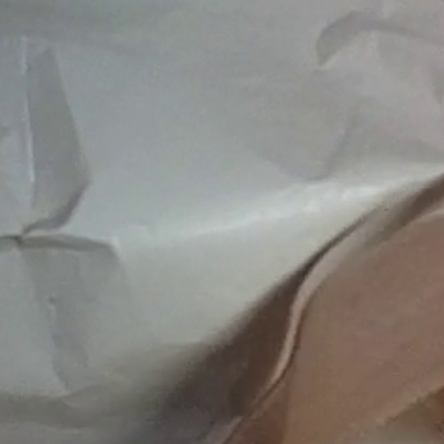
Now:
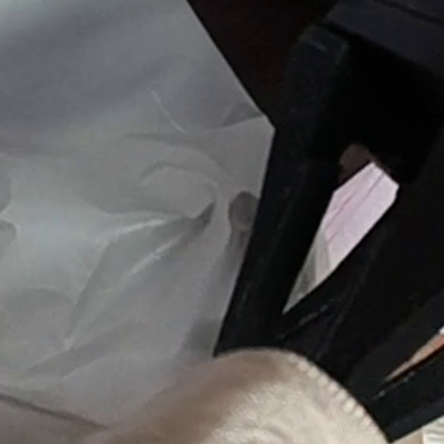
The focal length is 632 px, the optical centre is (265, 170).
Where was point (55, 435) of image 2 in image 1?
out of view
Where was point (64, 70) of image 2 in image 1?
out of view
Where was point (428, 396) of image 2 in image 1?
moved
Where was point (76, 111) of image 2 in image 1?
out of view
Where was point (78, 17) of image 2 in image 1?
out of view
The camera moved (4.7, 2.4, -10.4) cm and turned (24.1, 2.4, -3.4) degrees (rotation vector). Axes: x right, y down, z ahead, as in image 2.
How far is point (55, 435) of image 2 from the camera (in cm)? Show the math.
In image 1: out of view, so can't triangulate
Estimated depth ≈ 17.1 cm
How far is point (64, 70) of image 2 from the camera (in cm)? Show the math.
In image 1: out of view, so can't triangulate
Estimated depth ≈ 24.6 cm
